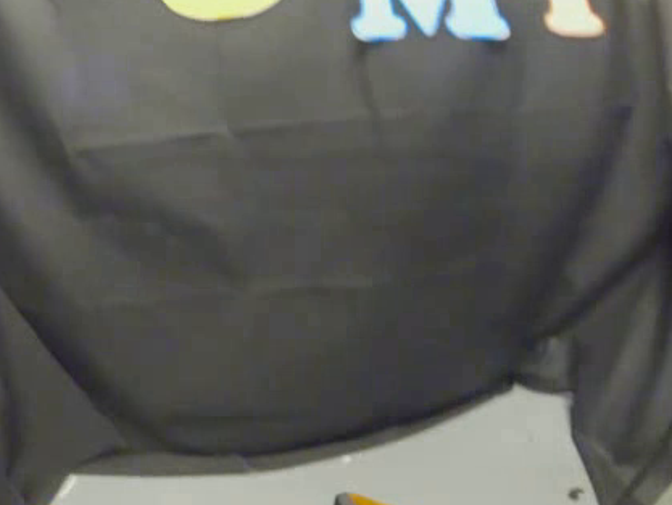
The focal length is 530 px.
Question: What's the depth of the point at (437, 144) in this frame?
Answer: 1122 mm.

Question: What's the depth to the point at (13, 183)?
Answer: 1013 mm.

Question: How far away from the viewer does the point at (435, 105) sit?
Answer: 1098 mm.

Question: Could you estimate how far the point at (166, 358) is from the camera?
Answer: 1213 mm.

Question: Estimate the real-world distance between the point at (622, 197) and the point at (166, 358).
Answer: 1258 mm.

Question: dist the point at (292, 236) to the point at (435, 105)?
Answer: 466 mm.

